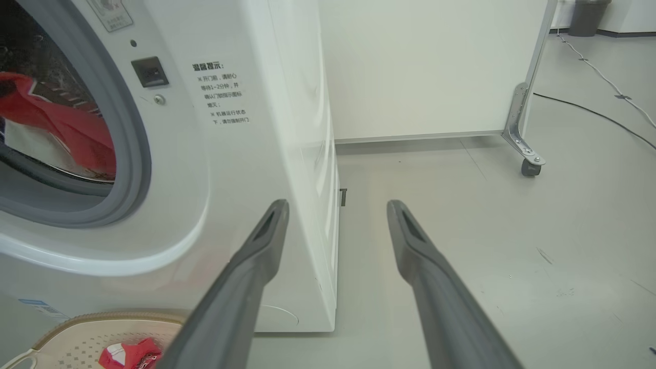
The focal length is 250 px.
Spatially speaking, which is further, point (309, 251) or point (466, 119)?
point (466, 119)

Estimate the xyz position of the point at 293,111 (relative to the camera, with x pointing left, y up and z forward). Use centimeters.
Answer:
(3.1, 6.7, 23.5)

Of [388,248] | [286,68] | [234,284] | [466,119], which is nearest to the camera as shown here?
[234,284]

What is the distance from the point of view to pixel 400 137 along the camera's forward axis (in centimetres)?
85.8

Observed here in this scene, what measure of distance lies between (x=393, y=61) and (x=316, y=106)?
0.443m

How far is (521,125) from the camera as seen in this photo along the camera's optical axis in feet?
2.646

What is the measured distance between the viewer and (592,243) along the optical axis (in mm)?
515

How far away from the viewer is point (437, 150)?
2.884ft

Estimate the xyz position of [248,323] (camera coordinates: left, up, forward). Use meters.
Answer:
(0.020, -0.036, 0.065)

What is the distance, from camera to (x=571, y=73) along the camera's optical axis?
135.7 centimetres

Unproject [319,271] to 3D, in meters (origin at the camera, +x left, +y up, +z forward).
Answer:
(0.010, -0.111, 0.316)

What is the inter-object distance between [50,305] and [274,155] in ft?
1.823

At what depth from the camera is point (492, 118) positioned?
800mm

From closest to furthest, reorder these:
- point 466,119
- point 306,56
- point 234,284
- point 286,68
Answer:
point 234,284, point 286,68, point 306,56, point 466,119

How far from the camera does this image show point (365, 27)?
661 millimetres

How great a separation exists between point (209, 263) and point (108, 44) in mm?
233

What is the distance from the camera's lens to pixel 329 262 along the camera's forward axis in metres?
0.415

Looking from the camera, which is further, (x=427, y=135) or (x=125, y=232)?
(x=427, y=135)

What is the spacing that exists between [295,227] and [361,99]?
0.625 m

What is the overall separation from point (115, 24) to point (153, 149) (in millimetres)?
100

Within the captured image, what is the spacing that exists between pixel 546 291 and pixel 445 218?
0.788 ft

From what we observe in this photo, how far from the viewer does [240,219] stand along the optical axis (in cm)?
24.9

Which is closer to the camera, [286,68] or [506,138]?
[286,68]
